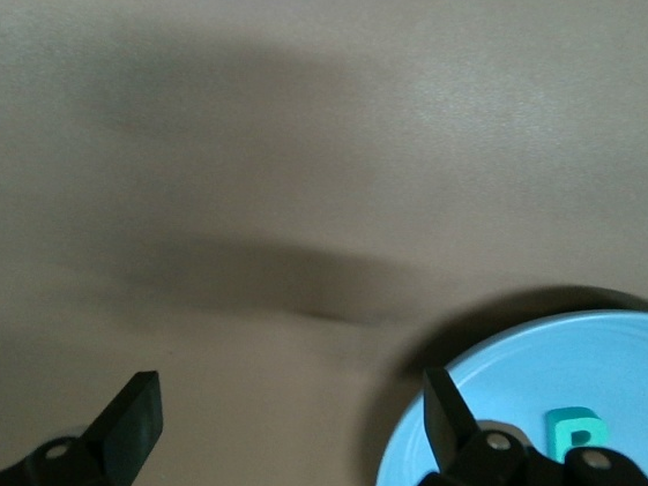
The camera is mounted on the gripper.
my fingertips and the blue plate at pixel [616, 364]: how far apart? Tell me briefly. From the fingertips, the distance to the blue plate at pixel [616, 364] comes to 0.159 m.
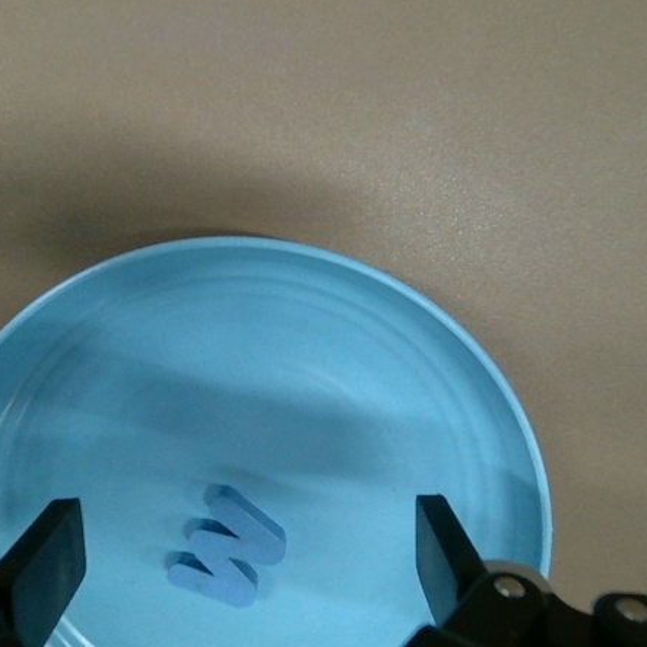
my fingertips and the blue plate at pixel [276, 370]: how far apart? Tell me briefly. From the fingertips, the distance to the blue plate at pixel [276, 370] comes to 0.044 m.
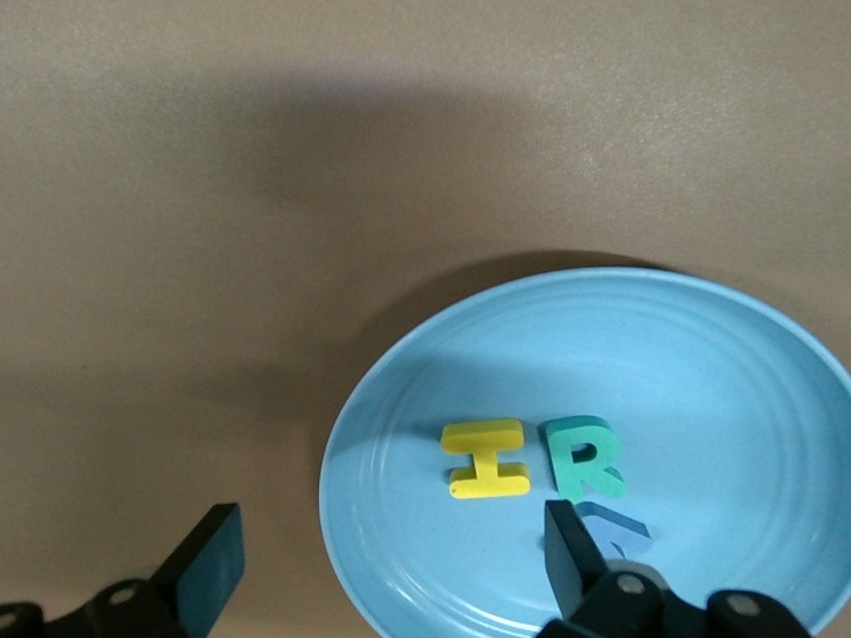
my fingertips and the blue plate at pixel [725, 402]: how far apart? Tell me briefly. From the fingertips, the distance to the blue plate at pixel [725, 402] comes to 0.125 m.
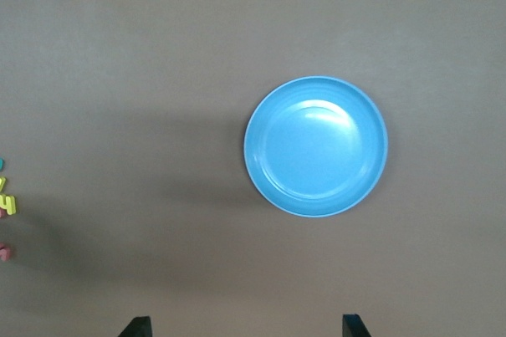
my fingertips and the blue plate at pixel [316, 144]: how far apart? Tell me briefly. From the fingertips, the distance to the blue plate at pixel [316, 144] comes to 0.343 m.
